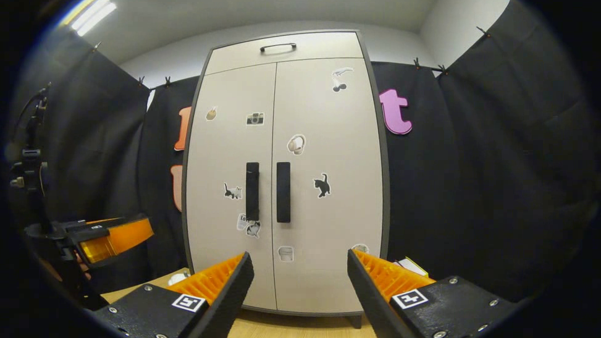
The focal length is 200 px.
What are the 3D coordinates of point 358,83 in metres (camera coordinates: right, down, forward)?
(0.155, -0.254, 0.457)

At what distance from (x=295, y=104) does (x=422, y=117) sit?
0.82 m

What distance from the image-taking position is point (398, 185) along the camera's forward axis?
87.7 cm

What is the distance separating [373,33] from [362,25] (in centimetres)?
17.9

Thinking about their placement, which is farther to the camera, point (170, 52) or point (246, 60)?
point (170, 52)

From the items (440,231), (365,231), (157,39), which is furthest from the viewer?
(157,39)

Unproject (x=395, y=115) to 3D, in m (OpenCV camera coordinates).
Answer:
(0.513, -0.317, 0.934)

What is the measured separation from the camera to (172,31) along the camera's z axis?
1362 millimetres

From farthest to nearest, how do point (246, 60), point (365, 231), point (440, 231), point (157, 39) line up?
1. point (157, 39)
2. point (440, 231)
3. point (246, 60)
4. point (365, 231)

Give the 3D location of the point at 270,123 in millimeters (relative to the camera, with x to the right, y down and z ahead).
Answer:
(-73, -126, 472)

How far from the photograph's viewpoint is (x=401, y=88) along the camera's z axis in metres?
0.95

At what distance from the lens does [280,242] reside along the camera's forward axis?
0.43 metres

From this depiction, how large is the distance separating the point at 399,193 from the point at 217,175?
0.81m

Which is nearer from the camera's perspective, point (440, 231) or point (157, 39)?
point (440, 231)

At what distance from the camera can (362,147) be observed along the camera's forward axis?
1.418 ft

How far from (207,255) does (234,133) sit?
382 mm

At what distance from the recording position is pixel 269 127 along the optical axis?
47.1cm

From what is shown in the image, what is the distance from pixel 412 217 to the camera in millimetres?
828

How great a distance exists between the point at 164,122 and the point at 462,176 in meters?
1.65

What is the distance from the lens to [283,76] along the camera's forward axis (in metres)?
0.49

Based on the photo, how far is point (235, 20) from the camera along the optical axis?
1.46 m

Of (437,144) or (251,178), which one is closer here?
(251,178)

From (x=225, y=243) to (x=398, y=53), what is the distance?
82.74 inches
